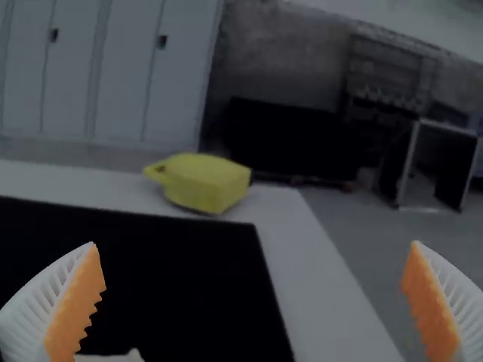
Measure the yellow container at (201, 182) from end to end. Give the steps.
Real size ≈ 26.0 cm
Edge pixels: (147, 167), (246, 194)
Apparent size = √((246 − 147)² + (194 − 167)²) = 103 px
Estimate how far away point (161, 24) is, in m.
3.09
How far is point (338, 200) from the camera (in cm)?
332.5
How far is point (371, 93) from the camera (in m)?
4.00
